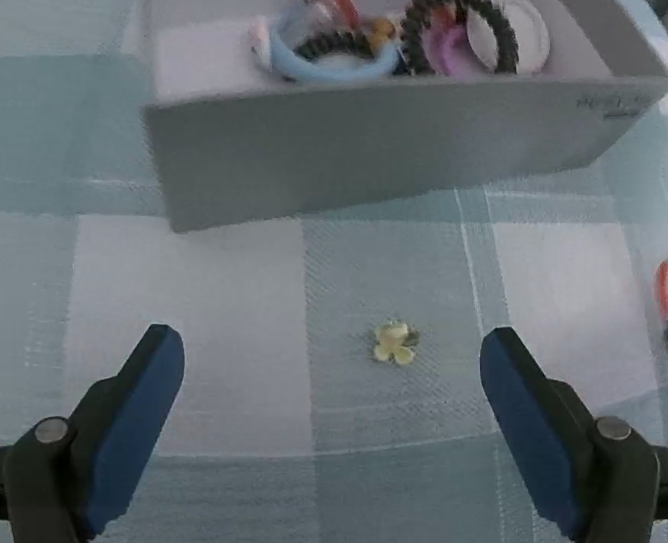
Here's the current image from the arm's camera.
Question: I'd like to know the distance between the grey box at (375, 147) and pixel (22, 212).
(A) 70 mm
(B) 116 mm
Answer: B

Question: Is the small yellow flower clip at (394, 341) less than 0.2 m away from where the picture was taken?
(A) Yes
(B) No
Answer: A

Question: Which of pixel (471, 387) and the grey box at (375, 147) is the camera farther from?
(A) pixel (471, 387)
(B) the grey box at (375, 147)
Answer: A

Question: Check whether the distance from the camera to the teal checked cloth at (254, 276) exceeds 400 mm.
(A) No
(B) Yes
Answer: A

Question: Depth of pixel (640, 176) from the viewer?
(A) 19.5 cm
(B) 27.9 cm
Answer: A

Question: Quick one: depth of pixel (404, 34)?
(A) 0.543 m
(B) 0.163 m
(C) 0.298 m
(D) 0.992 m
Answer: B

